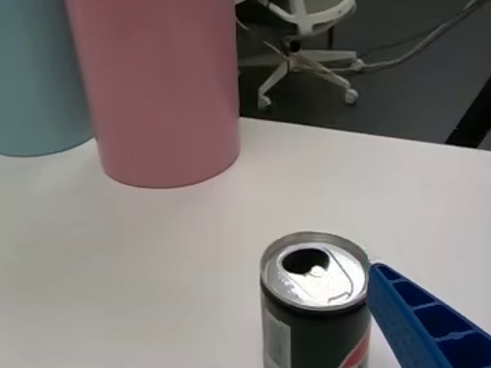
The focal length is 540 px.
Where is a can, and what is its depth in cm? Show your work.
Pixel: (316, 339)
Edge pixels: (262, 344), (369, 341)
Apparent span = √((369 - 262)² + (344 - 341)²) = 107 px
Physical span ≈ 5.0 cm
Distance = focal length × physical span / apparent span = 540 × 5.0 / 107 = 25.2 cm
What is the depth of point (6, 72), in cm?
55.7
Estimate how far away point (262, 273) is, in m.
0.26
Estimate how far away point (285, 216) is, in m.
0.46
